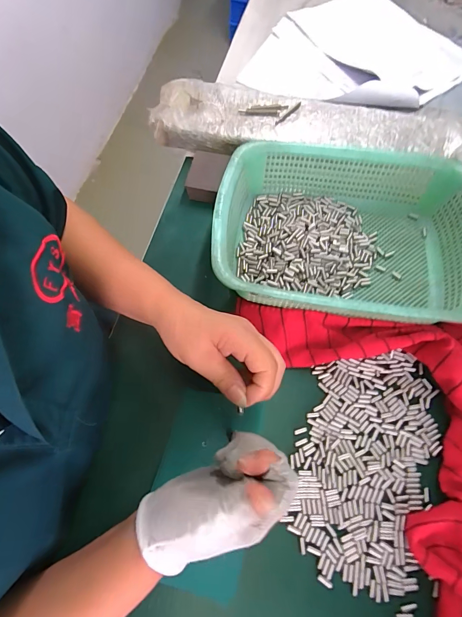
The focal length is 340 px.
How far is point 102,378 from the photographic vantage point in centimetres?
29.7

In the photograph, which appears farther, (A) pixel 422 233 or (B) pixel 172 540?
(A) pixel 422 233

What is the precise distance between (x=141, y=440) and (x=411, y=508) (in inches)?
10.75

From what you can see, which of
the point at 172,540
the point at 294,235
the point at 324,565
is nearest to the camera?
the point at 172,540

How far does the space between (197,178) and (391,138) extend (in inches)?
11.42

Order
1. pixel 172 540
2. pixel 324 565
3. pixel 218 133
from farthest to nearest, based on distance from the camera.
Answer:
1. pixel 218 133
2. pixel 324 565
3. pixel 172 540

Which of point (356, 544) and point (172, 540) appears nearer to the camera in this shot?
point (172, 540)

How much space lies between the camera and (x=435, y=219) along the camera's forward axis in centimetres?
45.4

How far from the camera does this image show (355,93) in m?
0.546

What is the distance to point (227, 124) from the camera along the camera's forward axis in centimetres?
49.2

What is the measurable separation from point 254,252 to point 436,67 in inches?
20.55

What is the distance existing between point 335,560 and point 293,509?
54mm

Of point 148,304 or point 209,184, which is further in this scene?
point 209,184

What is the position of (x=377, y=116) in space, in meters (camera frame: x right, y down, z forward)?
(0.218, -0.286, 0.519)

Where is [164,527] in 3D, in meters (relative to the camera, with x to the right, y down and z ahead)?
(-0.046, 0.150, 0.230)

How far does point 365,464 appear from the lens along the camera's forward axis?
13.86 inches

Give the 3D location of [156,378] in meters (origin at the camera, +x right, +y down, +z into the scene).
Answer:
(-0.082, 0.077, 0.369)

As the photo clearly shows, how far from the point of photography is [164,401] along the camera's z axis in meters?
0.363

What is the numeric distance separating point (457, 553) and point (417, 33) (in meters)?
0.826

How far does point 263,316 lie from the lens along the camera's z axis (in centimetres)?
40.1

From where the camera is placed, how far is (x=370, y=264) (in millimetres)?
447

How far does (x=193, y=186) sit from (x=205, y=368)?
270 mm

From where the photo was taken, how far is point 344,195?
1.565ft
